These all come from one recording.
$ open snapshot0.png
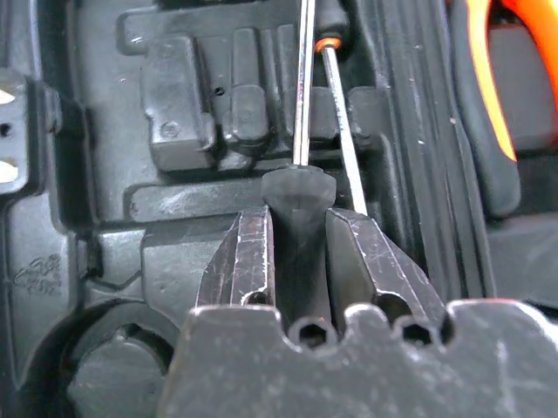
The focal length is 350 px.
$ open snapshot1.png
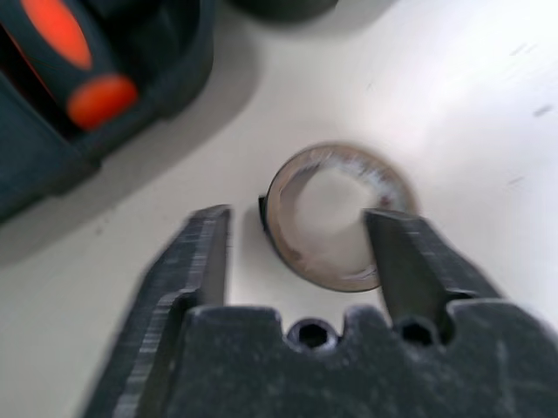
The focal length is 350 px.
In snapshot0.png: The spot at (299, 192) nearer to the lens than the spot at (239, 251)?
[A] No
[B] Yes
[A]
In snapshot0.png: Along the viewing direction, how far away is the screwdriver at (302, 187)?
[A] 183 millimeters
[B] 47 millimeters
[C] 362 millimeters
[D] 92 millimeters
[D]
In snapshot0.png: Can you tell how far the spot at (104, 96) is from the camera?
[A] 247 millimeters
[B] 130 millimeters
[B]
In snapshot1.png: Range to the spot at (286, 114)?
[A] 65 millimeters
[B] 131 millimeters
[B]
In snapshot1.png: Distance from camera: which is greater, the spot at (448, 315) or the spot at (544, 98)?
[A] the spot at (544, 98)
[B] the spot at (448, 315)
[A]
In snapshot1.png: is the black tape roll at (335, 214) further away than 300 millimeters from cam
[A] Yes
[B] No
[B]
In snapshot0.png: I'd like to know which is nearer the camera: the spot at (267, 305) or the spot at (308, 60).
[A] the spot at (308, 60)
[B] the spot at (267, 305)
[B]
